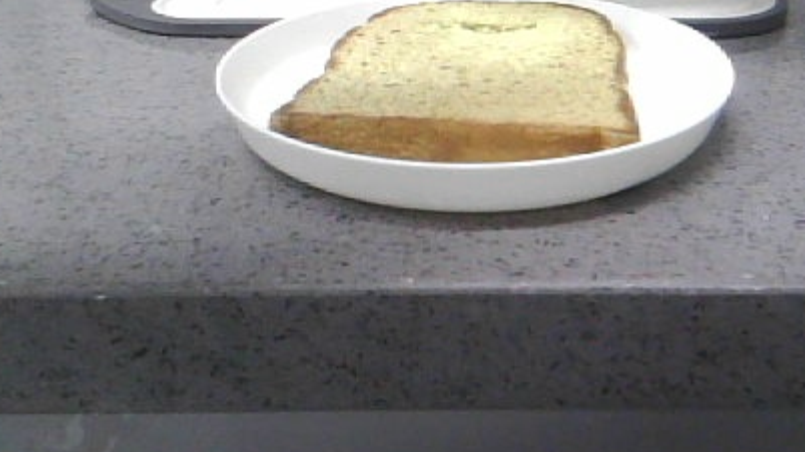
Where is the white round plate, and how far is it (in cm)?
(683, 87), 37.7 cm
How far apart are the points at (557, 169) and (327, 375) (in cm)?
8.5
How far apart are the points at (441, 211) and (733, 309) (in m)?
0.086
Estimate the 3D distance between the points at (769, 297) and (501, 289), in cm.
7.1
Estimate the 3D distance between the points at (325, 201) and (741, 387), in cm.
13.3
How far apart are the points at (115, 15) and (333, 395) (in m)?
0.279
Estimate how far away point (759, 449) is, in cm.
30.6
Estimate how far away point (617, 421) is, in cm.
30.0
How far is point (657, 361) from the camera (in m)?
0.267
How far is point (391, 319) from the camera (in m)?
0.262
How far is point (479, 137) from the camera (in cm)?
30.3
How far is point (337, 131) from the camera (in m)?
0.307
